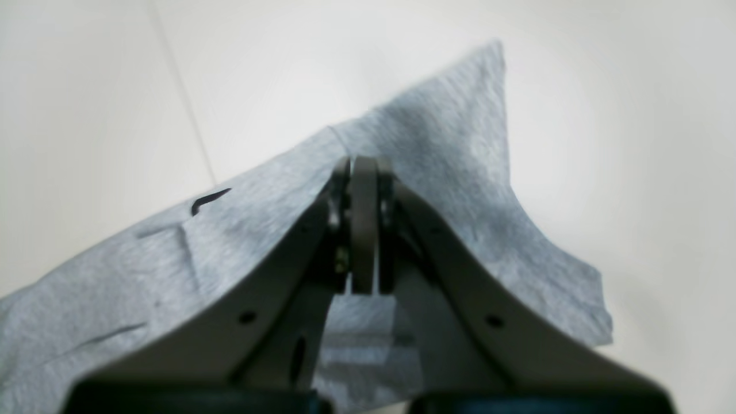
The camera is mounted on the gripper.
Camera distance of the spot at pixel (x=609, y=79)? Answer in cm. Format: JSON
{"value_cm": 20.0}
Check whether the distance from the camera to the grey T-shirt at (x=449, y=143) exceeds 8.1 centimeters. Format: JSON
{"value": true}
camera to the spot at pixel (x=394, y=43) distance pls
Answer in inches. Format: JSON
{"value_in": 8.8}
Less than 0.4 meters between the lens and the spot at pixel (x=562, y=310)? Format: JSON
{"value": true}
